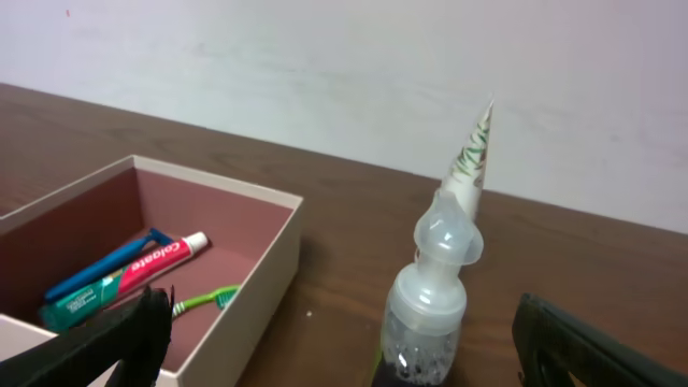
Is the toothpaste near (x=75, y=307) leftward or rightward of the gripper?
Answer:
left
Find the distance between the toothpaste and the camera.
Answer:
about 282 mm
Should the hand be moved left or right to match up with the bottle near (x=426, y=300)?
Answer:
right
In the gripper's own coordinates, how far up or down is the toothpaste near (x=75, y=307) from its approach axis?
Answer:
133 mm down
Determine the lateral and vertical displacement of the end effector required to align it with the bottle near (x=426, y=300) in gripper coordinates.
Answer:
43 mm right, then 53 mm down
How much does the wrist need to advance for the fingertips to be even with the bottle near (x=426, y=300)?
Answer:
about 67 mm
